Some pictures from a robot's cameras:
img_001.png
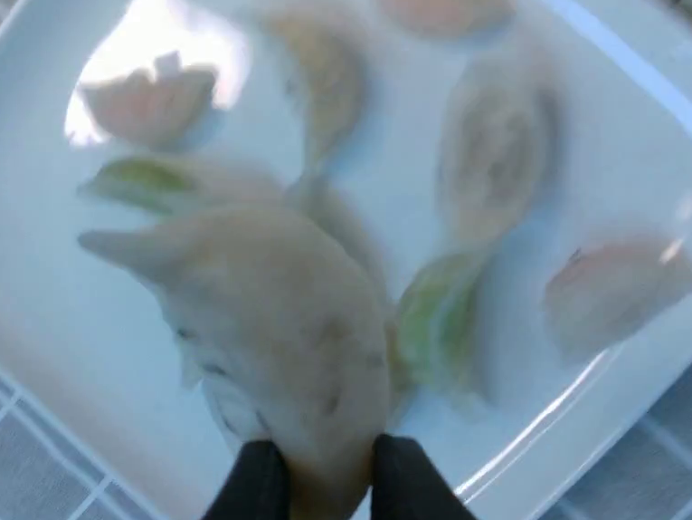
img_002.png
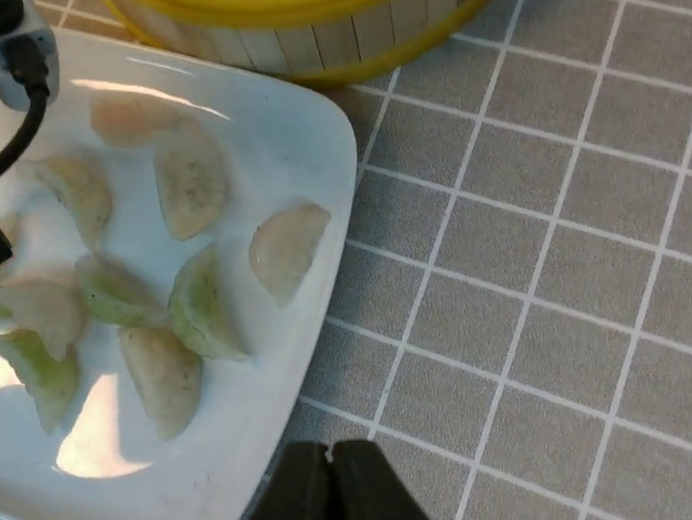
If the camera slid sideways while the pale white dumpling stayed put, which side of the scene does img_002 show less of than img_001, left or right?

left

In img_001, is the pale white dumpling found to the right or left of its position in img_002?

right

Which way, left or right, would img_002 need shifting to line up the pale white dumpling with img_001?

right

